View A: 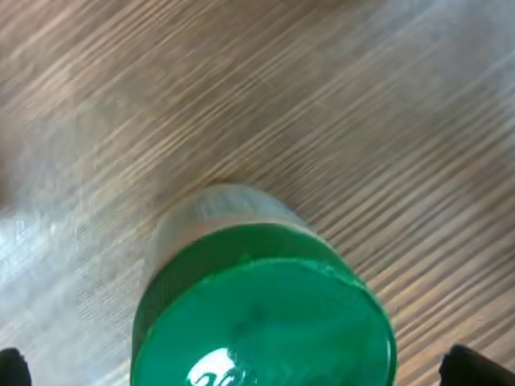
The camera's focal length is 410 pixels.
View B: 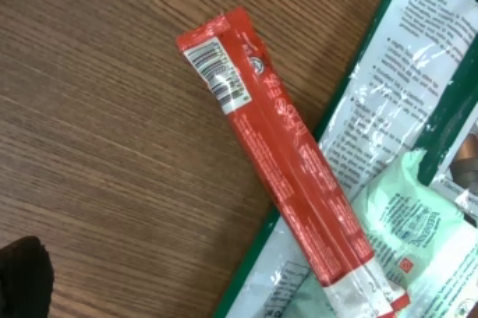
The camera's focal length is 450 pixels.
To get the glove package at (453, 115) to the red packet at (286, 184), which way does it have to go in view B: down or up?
down
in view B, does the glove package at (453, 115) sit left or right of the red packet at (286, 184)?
right
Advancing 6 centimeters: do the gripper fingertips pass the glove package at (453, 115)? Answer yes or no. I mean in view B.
no
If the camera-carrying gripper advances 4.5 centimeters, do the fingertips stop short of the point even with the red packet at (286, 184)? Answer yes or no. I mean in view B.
yes
